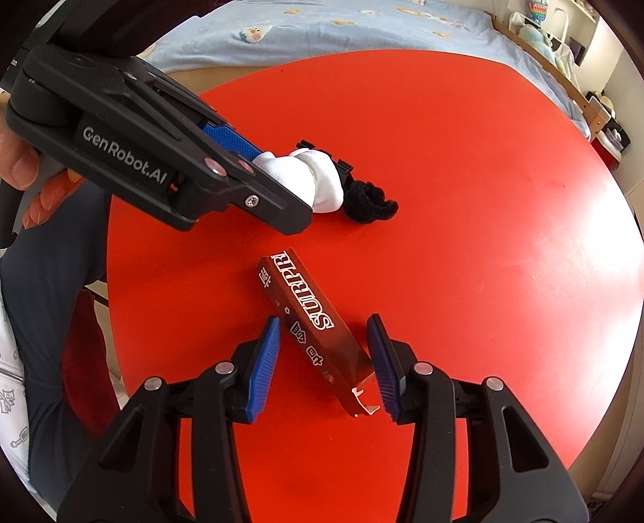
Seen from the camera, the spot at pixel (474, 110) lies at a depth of 0.199 m.
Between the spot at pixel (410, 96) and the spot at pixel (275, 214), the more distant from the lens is the spot at pixel (410, 96).
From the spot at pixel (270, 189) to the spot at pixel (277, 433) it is 0.122 m.
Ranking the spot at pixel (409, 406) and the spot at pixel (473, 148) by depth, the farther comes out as the spot at pixel (473, 148).
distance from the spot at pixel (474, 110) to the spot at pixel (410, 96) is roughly 0.079 m
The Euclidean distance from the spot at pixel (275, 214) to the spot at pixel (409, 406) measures 0.091 m.
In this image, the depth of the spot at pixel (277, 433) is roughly 0.107 m.
